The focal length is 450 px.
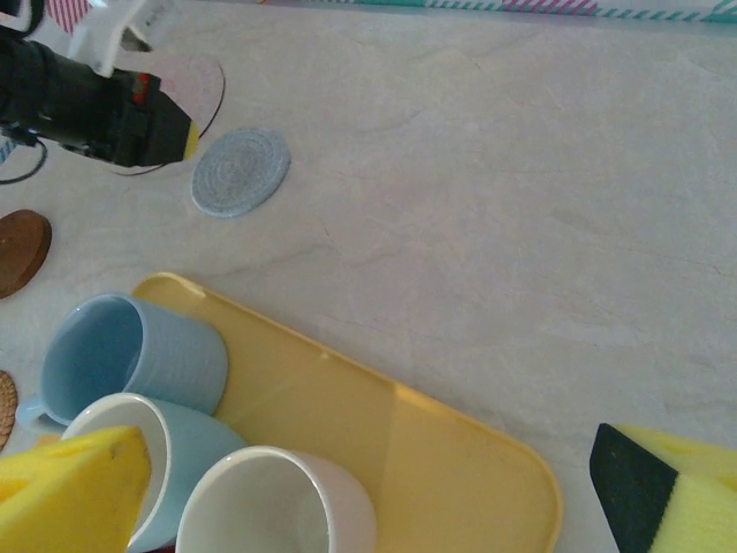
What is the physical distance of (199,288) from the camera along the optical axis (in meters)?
0.39

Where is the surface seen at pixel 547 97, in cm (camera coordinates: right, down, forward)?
(15.2, -14.9, 37.1)

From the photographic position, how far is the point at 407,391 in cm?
30.2

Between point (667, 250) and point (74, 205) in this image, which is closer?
point (667, 250)

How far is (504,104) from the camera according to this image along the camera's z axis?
15.01 inches

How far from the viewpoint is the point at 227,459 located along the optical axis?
222 mm

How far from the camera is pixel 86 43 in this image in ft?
1.04

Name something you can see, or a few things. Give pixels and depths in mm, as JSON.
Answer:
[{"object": "blue cup", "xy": [127, 358], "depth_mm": 376}, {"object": "white cup", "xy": [276, 507], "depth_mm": 268}, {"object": "brown coaster", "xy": [21, 248], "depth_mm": 500}]

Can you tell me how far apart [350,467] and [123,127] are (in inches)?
10.94

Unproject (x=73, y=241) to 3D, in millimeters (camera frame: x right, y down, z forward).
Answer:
(-317, -40, 491)

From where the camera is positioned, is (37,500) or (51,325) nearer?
(37,500)

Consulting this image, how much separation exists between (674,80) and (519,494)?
1.058 ft

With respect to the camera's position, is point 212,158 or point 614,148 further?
point 212,158

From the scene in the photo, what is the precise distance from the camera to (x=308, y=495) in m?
0.29

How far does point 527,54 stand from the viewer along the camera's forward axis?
395 millimetres

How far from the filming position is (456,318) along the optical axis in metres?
0.32

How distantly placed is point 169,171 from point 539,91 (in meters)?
0.38

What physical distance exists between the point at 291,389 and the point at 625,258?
249 millimetres
